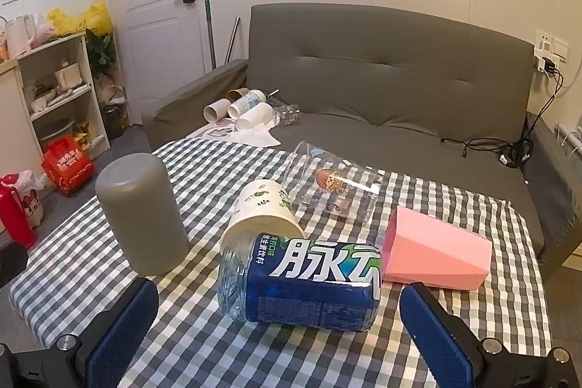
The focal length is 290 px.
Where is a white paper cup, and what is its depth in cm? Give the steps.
Pixel: (215, 111)
Edge pixels: (204, 117), (230, 104)
Size in the image = √((230 − 204)² + (117 − 104)²) = 29 px
Actual size ≈ 11.2 cm
Depth = focal length × actual size / size in the image = 290 × 11.2 / 29 = 112.0 cm
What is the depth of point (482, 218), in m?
0.30
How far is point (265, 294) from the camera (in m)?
0.18
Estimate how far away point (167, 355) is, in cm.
19.5
